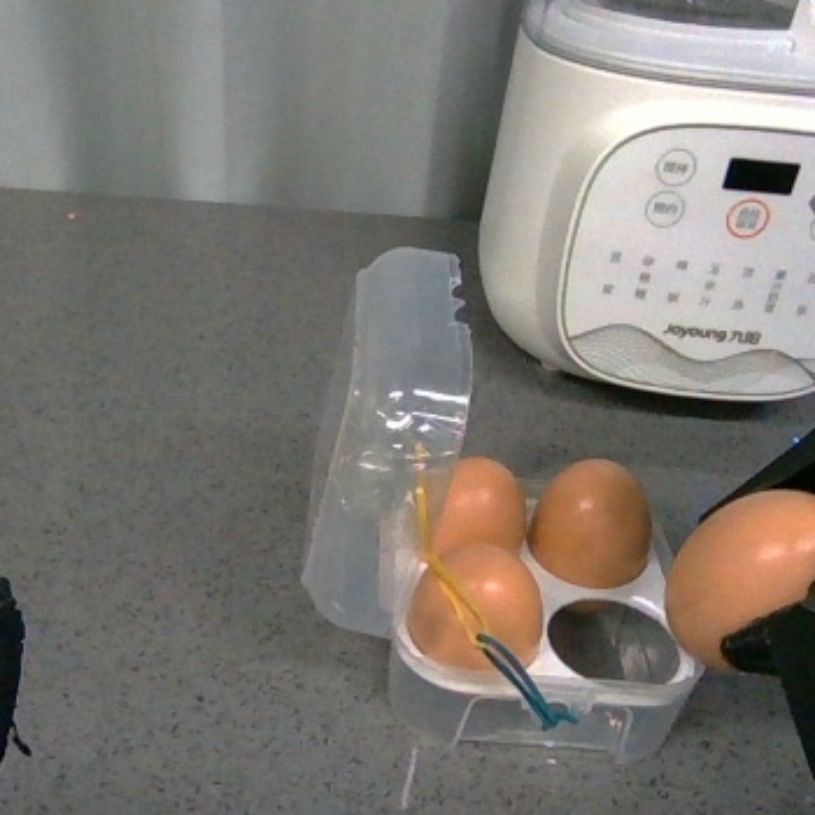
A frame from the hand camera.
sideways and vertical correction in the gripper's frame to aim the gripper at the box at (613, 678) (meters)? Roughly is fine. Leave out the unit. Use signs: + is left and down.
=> (-0.09, 0.16)
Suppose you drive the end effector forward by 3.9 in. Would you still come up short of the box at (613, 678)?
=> yes
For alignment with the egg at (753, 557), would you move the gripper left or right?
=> right
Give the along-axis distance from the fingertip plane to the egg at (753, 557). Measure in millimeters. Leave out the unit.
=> 109
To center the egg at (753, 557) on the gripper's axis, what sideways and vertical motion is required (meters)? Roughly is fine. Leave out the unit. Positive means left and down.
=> (-0.10, 0.08)
